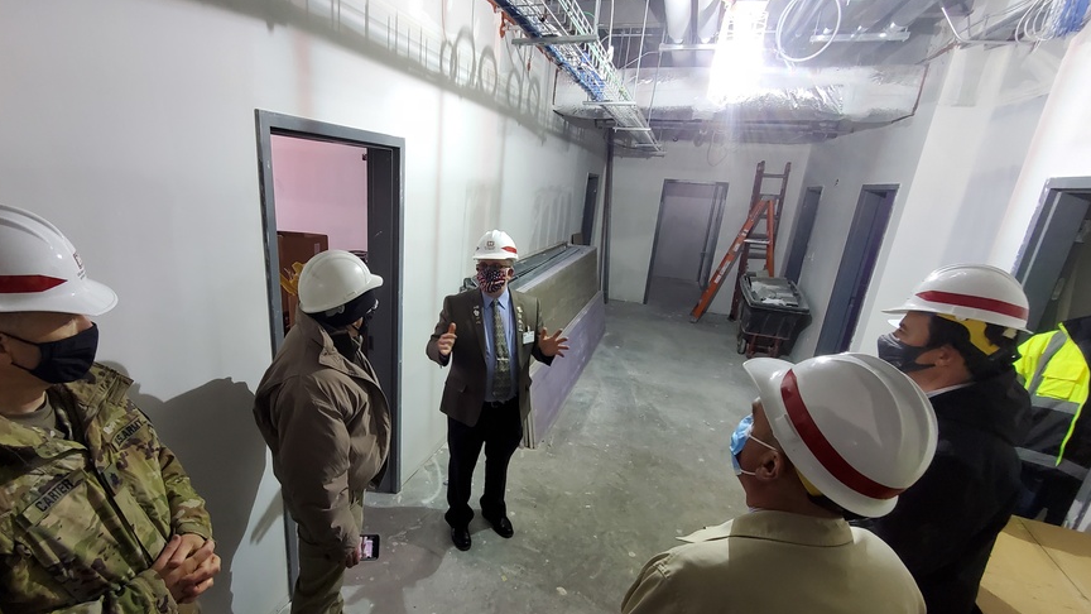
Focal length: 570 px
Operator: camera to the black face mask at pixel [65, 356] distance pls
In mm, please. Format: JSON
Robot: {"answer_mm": 827}
